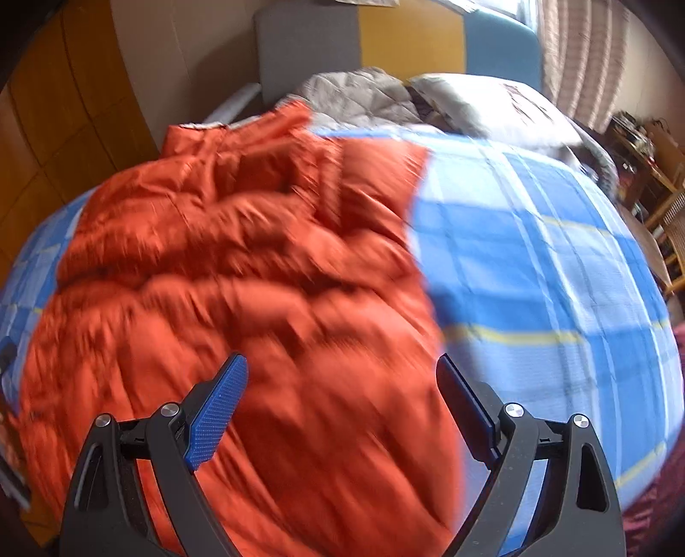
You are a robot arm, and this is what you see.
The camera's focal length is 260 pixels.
**Question:** Which lies at the greater depth: pixel (149, 251) or pixel (395, 340)?
**Answer:** Pixel (149, 251)

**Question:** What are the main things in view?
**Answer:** A bed, bedding, a pillow, a curtain and gripper fingers

**Question:** What distance is there between the pillow at (492, 102) and pixel (395, 340), in centimeters?
**Answer:** 70.6 cm

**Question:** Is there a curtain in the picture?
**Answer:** Yes, at the upper right

**Question:** Measure the straight-line distance from pixel (531, 231) to pixel (428, 207). Measure in centimeters.
**Answer:** 13.0 cm

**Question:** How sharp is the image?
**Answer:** The gripper is fairly sharp, but much of the rest of the scene is blurry.

**Question:** Tell me how far into the scene the pillow at (492, 102) sits, measured from the camera. Measure in centimeters.
**Answer:** 47.8 cm

